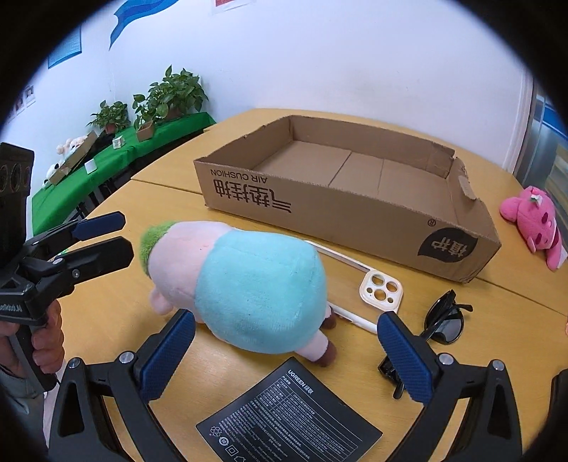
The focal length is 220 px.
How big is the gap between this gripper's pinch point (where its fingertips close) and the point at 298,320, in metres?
0.02

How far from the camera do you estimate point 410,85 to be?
2.049 ft

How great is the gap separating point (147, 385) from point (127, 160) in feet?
3.64

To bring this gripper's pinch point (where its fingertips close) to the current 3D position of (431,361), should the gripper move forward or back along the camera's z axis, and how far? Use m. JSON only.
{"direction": "back", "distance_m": 0.068}

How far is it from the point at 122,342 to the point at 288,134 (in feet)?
1.90

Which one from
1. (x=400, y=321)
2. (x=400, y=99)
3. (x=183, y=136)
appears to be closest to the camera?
(x=400, y=321)

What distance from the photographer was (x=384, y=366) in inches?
6.69

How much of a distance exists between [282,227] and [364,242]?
11.7 cm

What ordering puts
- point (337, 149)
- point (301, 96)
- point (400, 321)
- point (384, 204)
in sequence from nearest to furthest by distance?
1. point (400, 321)
2. point (384, 204)
3. point (337, 149)
4. point (301, 96)

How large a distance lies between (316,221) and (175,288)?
0.18m

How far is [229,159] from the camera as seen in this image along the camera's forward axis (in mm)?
378

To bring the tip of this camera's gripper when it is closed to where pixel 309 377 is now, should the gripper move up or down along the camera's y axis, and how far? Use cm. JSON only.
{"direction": "down", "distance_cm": 6.3}

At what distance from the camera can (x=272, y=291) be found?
0.467 feet

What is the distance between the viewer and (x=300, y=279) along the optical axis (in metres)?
0.15

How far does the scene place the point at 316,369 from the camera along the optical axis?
18.1 cm

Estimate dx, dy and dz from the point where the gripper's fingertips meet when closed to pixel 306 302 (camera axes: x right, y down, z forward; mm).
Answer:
(13, 2, 15)

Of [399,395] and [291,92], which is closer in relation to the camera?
[399,395]

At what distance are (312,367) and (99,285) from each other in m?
0.34

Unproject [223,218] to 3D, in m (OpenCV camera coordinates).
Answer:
(-0.098, -0.044, 0.339)

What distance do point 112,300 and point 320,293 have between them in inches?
11.40

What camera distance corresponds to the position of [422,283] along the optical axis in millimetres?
236

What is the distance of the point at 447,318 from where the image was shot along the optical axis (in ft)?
0.64

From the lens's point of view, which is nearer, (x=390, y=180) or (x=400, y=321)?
(x=400, y=321)

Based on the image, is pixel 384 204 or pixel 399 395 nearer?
pixel 399 395

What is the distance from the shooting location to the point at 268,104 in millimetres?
978

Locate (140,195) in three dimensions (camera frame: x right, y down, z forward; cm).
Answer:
(-34.0, -11.8, 42.5)

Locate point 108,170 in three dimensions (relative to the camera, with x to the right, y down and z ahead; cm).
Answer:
(-79.5, -33.9, 70.0)
